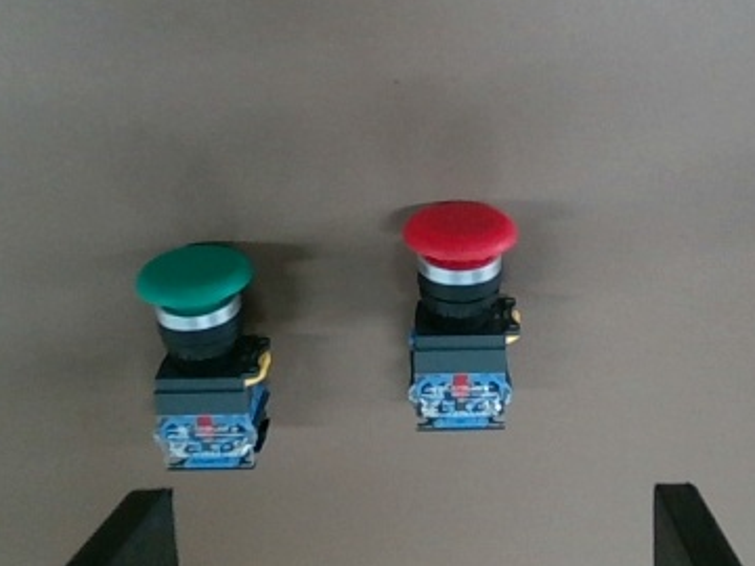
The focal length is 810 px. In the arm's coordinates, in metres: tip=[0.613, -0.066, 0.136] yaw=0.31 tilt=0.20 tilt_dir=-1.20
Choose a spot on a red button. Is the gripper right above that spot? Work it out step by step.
Red button: at (460, 315)
Going straight down, the gripper lands at: (428, 272)
Gap right in the picture ≈ 0.011 m
Gap up in the picture ≈ -0.016 m
Picture right, in the arm's axes = (cos(yaw), sin(yaw)) = (cos(0.31), sin(0.31)) = (0.952, 0.305)
Picture up, in the arm's axes = (-sin(yaw), cos(yaw)) = (-0.305, 0.952)
Move = gap right · picture right + gap up · picture up = 0.011 · (0.952, 0.305) + (-0.016) · (-0.305, 0.952) = (0.015, -0.012) m
New position = tip + move = (0.613, -0.066) + (0.015, -0.012) = (0.628, -0.078) m
Distance to move = √(0.015² + (-0.012)²) = 0.019 m
Lined up (within 0.02 m)? 0.019 < 0.02, so yes
